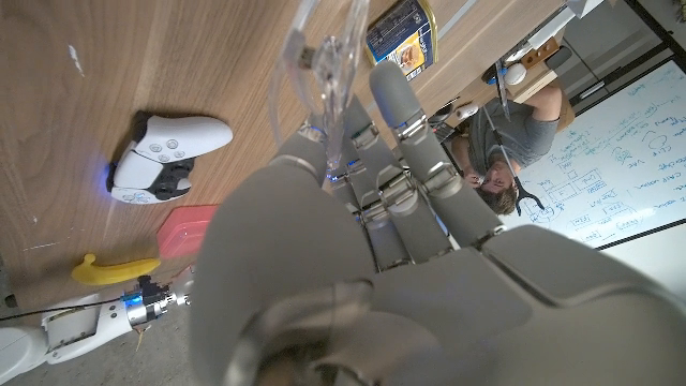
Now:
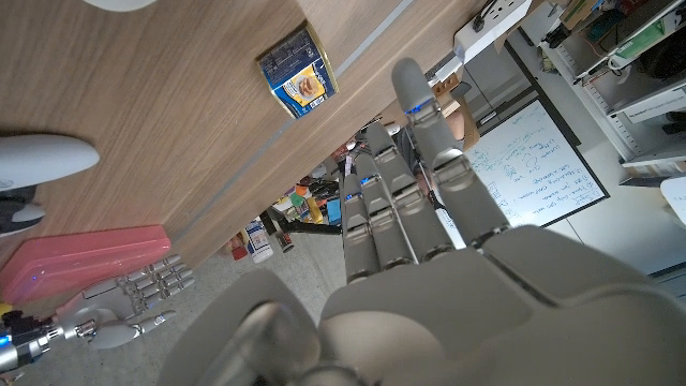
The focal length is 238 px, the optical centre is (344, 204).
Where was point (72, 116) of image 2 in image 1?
[218, 100]
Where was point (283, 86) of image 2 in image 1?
[387, 57]
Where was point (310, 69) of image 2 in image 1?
[415, 36]
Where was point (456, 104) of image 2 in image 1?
[551, 75]
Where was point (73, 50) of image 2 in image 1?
[229, 40]
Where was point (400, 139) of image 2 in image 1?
[476, 121]
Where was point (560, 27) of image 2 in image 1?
out of view
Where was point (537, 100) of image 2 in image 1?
[671, 60]
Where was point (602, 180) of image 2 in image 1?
out of view
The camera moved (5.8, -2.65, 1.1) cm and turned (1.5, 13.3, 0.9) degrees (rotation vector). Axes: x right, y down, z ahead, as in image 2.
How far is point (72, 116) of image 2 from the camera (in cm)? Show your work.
In image 1: (218, 100)
Lens distortion: small, but non-square pixels can throw off triangulation
Depth by eye ≈ 24.8 cm
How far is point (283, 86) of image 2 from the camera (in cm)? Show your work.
In image 1: (387, 57)
Lens distortion: small, but non-square pixels can throw off triangulation
Depth by eye ≈ 30.1 cm
